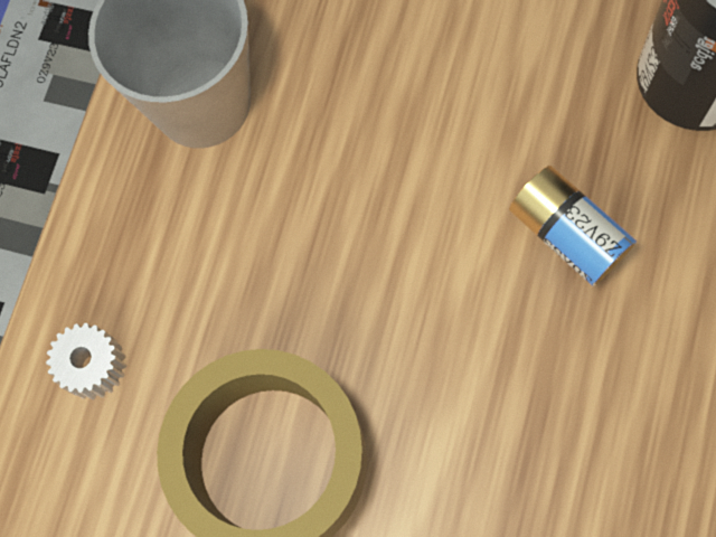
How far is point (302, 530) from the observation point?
515mm

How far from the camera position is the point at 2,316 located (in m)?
1.306

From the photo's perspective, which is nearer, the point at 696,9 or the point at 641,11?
the point at 696,9

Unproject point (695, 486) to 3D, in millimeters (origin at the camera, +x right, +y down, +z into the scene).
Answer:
(172, 111, 557)

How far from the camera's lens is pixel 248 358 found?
540 mm

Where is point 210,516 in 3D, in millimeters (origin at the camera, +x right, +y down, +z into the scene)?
(-71, 120, 520)

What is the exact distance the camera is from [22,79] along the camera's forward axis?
1.396m

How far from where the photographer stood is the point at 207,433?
57.7cm

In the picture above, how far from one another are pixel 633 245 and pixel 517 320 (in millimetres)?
73

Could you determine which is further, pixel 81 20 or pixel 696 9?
pixel 81 20

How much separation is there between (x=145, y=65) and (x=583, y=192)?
0.846 ft

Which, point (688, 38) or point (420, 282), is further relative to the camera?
point (420, 282)

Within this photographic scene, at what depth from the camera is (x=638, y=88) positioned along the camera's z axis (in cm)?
62.0

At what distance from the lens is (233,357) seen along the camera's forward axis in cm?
54.1

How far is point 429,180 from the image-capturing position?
0.612 meters

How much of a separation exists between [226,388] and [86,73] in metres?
0.946

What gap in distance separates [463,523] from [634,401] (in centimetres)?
11.0
